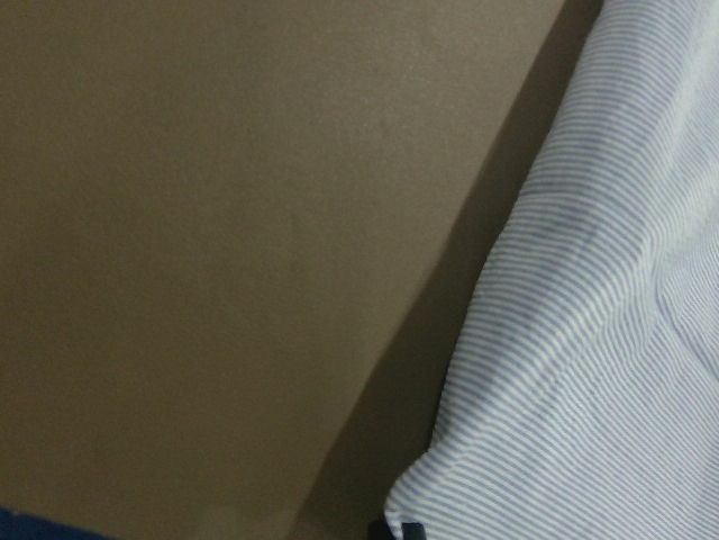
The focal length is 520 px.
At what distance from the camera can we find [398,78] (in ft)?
0.501

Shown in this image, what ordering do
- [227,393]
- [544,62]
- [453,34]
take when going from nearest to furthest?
[227,393] < [453,34] < [544,62]

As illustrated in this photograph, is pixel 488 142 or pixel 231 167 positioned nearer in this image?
pixel 231 167

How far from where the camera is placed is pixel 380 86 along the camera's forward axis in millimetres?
150

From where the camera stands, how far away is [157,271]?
12.5cm

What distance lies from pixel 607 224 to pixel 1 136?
0.177 meters

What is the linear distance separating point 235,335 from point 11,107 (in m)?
0.070

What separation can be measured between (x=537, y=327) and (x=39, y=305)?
5.58 inches

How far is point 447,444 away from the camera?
0.164m

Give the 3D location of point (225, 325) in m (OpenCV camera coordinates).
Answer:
(-0.035, 0.014, 0.135)

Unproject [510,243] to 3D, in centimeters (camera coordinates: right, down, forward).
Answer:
(5.4, -1.1, 18.6)

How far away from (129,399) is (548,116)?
0.168m

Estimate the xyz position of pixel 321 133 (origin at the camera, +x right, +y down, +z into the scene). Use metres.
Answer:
(-0.010, -0.038, 0.141)

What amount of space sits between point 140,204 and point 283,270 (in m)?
0.039

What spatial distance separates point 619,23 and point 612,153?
0.054 m

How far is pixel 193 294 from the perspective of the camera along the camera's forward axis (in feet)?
0.426

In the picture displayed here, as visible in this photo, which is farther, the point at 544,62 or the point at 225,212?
the point at 544,62

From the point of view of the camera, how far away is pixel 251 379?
14.0cm

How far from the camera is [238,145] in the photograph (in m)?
0.130

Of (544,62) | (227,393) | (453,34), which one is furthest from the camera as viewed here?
(544,62)

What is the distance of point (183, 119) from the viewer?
12.4cm

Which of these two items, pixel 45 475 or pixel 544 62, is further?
pixel 544 62

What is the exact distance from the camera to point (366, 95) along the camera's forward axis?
148 millimetres
